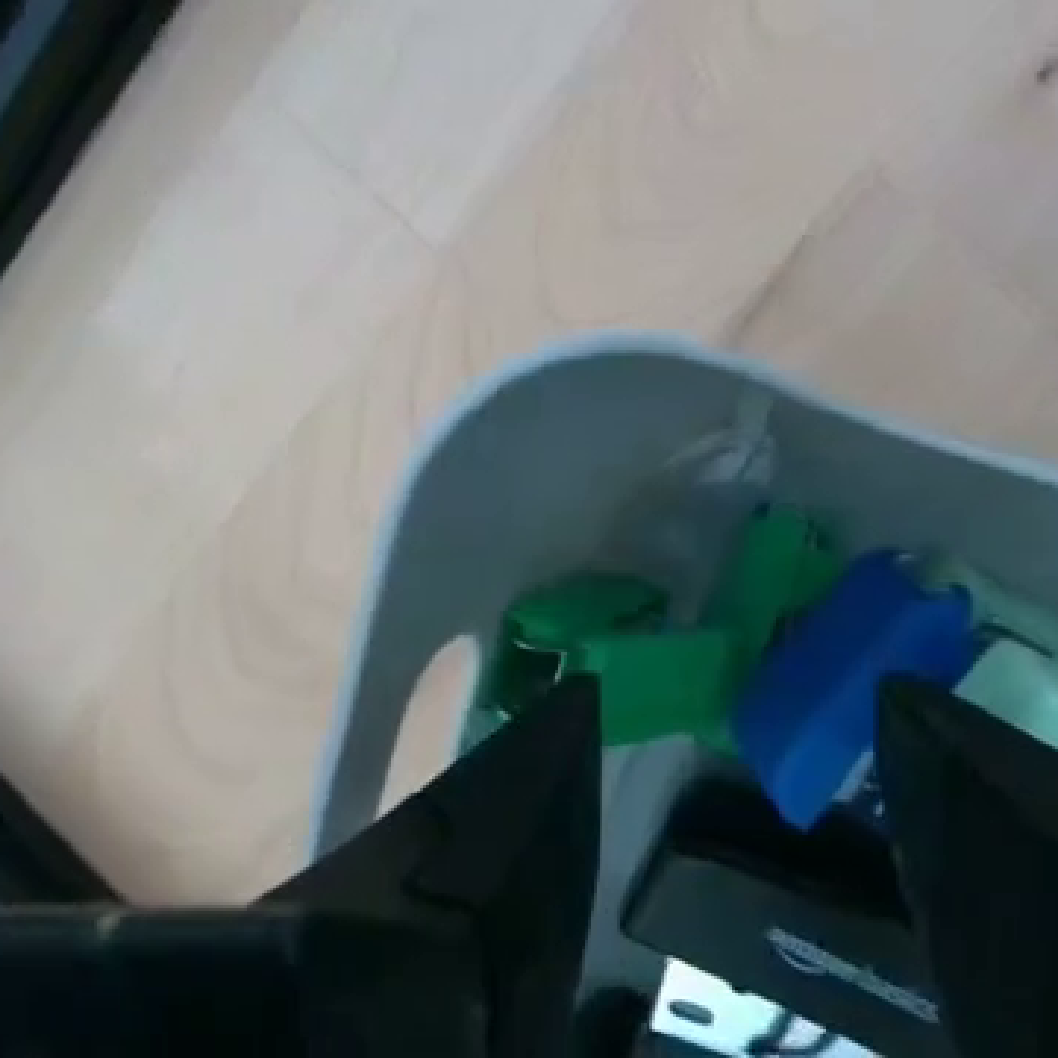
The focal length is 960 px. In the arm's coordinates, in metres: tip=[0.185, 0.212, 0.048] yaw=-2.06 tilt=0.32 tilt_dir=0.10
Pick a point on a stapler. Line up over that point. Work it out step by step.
Stapler: at (844, 677)
Going straight down, the gripper lands at: (747, 666)
Error right in the picture ~ 0.013 m
Error up in the picture ~ 0.000 m
Picture right, in the arm's axes = (cos(yaw), sin(yaw)) = (cos(-2.06), sin(-2.06)) = (-0.470, -0.883)
Picture up, in the arm's axes = (-sin(yaw), cos(yaw)) = (0.883, -0.470)
Move = error right * picture right + error up * picture up = 0.013 * (-0.470, -0.883) + 0.000 * (0.883, -0.470) = (-0.006, -0.011) m
Goal = tip + move = (0.185, 0.212) + (-0.006, -0.011) = (0.179, 0.201) m
Length of the move = sqrt((-0.006)**2 + (-0.011)**2) = 0.013 m
Lined up before the move (within 0.02 m)? 0.013 < 0.02, so yes
